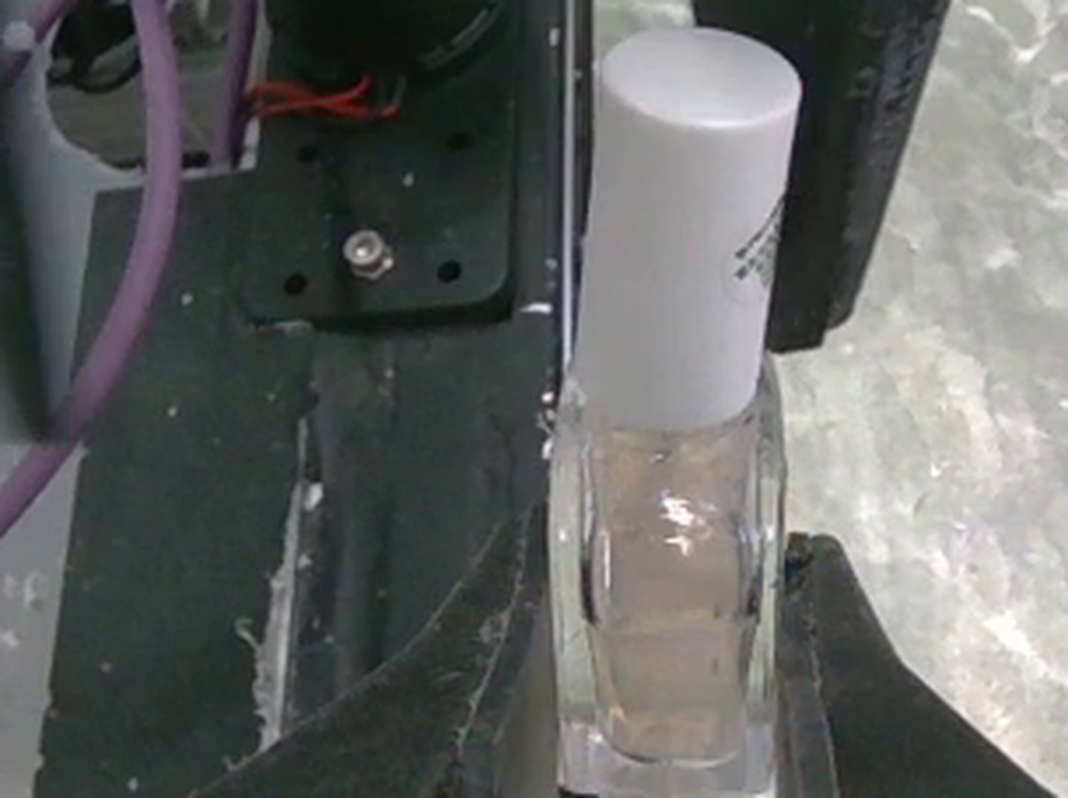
Right or left: which way would the white cap at pixel 698,85 need to move to be horizontally centred in the frame?
left
Quick one: in the image, is the small bottle down or up from the white cap at pixel 698,85?
down
Is the white cap at pixel 698,85 less than 30 millimetres wide? Yes or no?
Yes.
